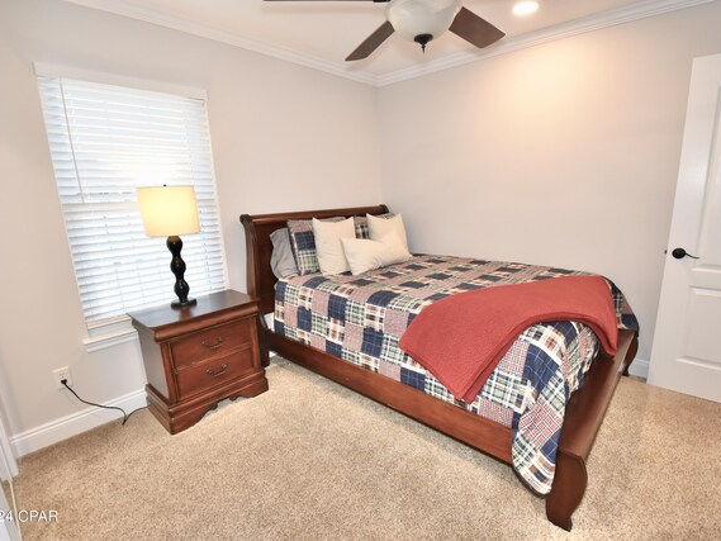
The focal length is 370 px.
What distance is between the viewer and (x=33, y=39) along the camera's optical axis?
1.97 meters

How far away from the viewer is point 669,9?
2.23 metres

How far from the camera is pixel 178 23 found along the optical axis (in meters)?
2.43

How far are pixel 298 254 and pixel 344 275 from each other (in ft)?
1.34

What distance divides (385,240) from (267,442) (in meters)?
1.76

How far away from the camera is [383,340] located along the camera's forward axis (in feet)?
7.03

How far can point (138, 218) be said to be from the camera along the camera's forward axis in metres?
2.39

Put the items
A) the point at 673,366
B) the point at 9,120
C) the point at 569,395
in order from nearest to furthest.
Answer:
the point at 569,395 → the point at 9,120 → the point at 673,366

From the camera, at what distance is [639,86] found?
2.40m

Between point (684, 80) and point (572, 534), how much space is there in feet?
8.75

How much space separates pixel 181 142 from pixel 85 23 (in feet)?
2.44

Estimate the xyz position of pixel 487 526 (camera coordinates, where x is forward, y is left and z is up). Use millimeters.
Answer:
(1501, -524, -1055)

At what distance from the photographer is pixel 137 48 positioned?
230cm

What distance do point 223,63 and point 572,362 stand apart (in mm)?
2922

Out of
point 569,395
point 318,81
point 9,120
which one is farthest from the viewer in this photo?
point 318,81

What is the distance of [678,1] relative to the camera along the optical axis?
2187 millimetres

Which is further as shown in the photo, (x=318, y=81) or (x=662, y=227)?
(x=318, y=81)

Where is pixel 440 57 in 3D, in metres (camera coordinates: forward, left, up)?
(3.22, -0.71, 1.88)

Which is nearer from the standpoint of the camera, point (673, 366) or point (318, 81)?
point (673, 366)

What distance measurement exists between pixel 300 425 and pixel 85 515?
40.6 inches

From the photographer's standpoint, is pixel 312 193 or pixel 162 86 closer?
pixel 162 86

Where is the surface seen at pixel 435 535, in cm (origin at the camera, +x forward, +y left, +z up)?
(147, -30, -107)

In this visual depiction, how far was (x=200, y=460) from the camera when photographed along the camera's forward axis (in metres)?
1.97
